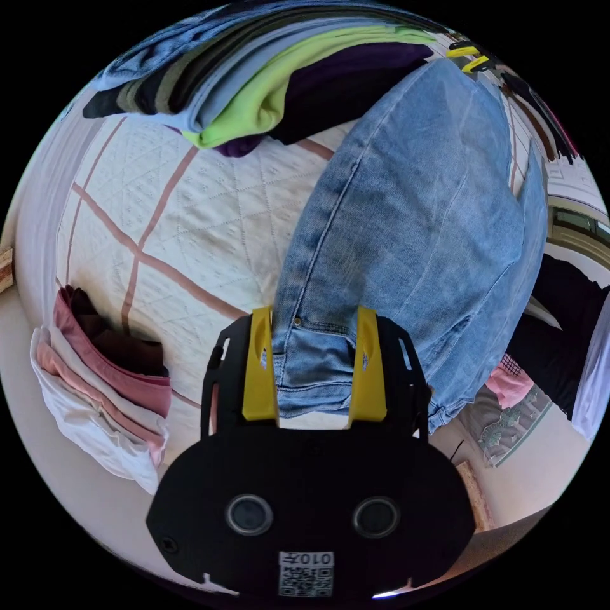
* **range to point x=368, y=436:** 4.9 centimeters
* **range to point x=323, y=164:** 12.6 centimeters
* **range to point x=286, y=434:** 5.0 centimeters
